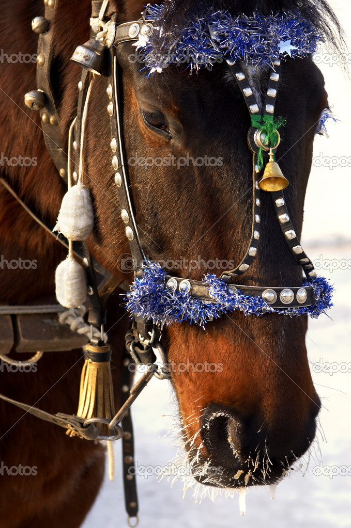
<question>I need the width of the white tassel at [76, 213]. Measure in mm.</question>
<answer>40 millimeters.</answer>
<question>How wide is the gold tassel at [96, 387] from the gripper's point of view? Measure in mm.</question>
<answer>41 millimeters.</answer>
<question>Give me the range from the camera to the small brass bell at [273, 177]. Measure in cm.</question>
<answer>85.7 centimeters.</answer>
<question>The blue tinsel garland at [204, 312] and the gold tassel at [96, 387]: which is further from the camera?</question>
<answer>The gold tassel.</answer>
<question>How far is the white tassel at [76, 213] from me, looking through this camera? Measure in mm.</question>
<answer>976 millimeters.</answer>
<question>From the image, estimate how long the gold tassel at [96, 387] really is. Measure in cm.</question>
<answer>11.1 centimeters.</answer>
